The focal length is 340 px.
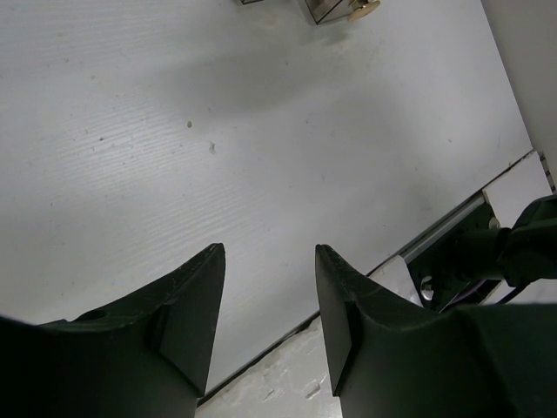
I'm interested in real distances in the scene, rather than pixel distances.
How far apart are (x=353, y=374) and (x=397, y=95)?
0.423 metres

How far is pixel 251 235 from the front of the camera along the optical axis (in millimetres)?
309

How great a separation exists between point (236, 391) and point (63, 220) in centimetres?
19.0

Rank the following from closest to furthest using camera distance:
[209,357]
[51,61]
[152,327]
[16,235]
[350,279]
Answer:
[152,327] → [350,279] → [209,357] → [16,235] → [51,61]

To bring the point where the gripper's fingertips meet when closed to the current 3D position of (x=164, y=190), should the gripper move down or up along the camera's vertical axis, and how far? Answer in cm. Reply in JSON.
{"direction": "up", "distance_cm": 3.5}

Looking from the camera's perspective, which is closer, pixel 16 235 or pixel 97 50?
pixel 16 235

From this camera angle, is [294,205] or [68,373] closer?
[68,373]

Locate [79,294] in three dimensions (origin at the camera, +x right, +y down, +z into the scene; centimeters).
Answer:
(-14.2, 5.7, 23.8)

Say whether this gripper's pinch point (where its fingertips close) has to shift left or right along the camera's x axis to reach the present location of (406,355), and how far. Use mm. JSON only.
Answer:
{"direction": "right", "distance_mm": 24}

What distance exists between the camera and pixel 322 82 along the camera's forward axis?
0.372 meters

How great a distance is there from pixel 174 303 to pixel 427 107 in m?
0.467

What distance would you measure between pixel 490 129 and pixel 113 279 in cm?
56.3

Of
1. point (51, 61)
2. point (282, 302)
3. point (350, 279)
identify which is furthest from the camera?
point (282, 302)

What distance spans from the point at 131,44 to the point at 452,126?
1.383 feet

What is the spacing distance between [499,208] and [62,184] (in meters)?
0.554

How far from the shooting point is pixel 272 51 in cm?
34.4

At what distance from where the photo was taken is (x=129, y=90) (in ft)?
0.891

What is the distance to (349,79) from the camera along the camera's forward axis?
1.287ft

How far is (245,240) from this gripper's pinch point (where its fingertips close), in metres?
0.159

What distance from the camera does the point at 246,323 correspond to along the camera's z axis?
297mm

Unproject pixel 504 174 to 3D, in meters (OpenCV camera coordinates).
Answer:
(0.353, -0.062, 0.533)

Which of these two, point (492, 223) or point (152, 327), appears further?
point (492, 223)

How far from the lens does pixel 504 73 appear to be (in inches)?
22.53

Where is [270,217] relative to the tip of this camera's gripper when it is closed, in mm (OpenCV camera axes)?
(-4, -13, 171)

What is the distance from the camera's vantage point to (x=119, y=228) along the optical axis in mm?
256

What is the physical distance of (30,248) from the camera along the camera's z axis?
228 millimetres

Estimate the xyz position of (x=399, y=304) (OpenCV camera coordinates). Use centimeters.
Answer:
(2.8, 2.1, 8.0)
